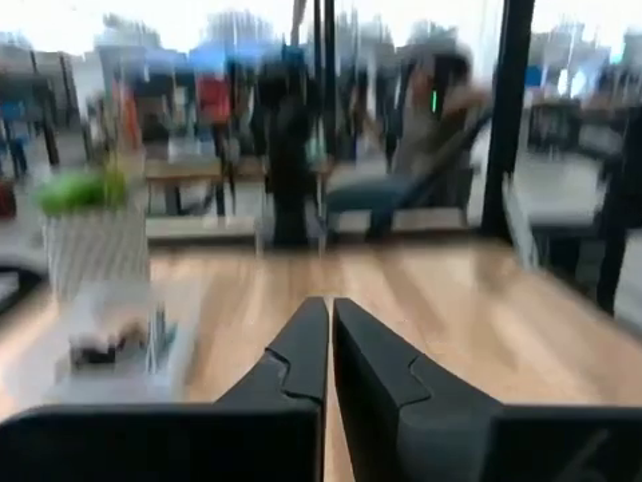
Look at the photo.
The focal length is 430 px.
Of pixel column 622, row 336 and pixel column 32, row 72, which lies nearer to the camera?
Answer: Pixel column 622, row 336
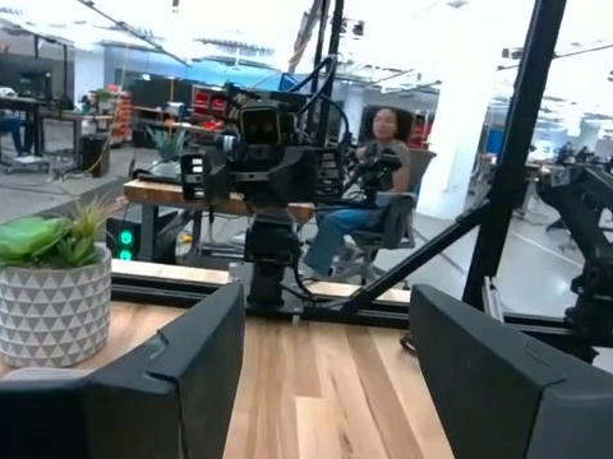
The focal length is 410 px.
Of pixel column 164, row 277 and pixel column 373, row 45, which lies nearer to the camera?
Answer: Pixel column 164, row 277
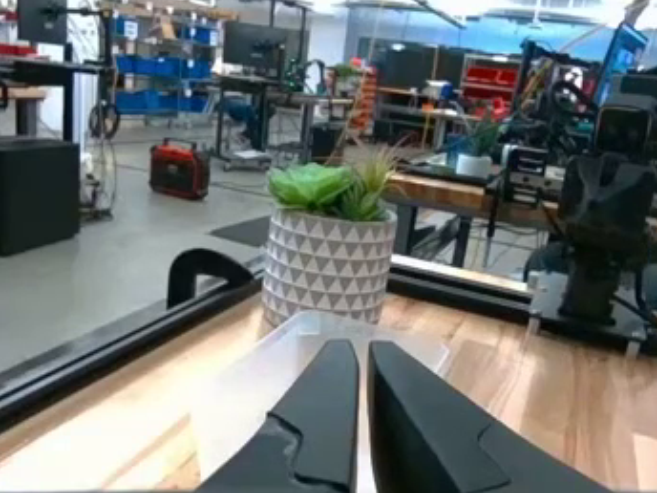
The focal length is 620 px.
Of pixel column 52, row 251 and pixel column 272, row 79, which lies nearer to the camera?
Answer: Pixel column 52, row 251
